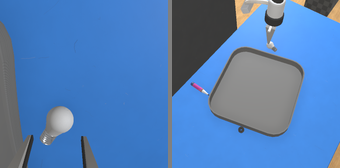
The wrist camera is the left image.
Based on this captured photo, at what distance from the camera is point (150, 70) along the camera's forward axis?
17.7 cm

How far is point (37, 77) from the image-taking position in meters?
0.17

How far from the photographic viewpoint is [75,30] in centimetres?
15.6

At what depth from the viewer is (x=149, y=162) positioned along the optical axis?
233mm

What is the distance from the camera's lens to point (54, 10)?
0.15 meters

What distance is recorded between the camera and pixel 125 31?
0.16 m

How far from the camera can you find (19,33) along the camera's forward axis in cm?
15.2

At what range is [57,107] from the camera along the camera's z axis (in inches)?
6.59

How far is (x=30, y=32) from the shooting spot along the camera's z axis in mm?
153

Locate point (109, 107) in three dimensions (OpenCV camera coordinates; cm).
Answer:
(3.1, 2.8, 18.9)

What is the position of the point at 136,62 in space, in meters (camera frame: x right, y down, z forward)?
(0.059, -0.025, 0.172)

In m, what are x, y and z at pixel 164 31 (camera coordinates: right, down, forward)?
(0.093, -0.061, 0.162)
